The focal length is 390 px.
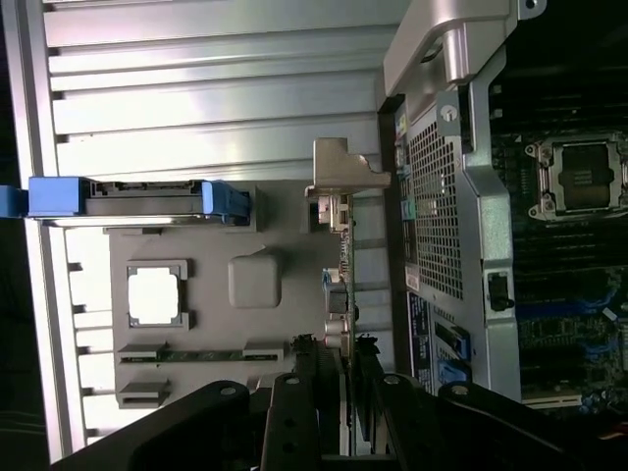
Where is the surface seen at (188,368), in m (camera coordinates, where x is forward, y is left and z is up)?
(0.357, 0.115, -0.119)

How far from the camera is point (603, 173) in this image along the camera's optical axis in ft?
1.122

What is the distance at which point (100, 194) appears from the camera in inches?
8.09

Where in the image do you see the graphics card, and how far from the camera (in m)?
(344, 178), 0.135 m

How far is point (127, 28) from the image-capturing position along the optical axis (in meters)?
0.356

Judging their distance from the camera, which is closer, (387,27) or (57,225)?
(57,225)

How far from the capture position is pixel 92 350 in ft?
1.206

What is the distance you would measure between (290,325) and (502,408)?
275 millimetres

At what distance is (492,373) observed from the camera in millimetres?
198

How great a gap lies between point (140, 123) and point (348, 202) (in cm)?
28.7

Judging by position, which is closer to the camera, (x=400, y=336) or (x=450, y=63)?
(x=450, y=63)

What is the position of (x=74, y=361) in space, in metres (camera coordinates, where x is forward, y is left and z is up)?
(0.365, 0.228, -0.116)

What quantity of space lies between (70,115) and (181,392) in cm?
27.9

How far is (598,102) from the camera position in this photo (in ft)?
1.115

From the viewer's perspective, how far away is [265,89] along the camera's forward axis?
14.12 inches

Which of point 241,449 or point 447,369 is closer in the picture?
point 241,449

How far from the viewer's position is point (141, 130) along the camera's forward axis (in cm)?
36.1

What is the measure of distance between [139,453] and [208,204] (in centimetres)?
13.5
